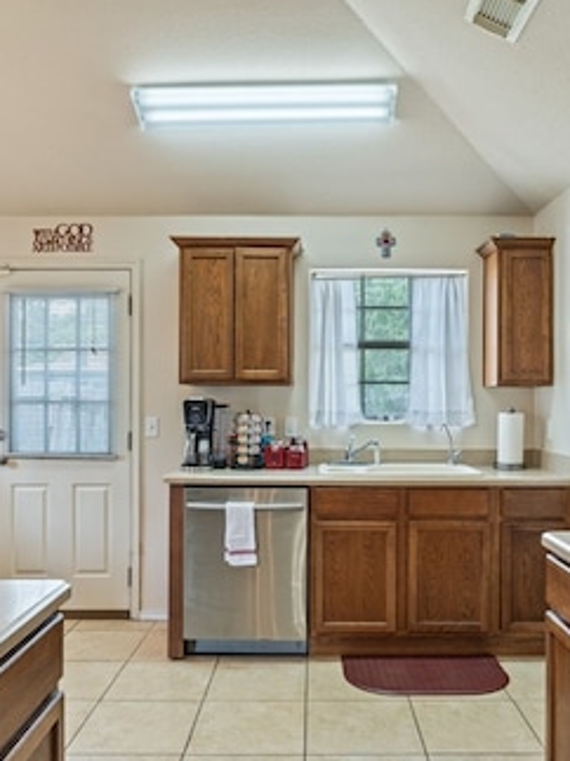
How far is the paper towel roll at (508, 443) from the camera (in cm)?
386.5
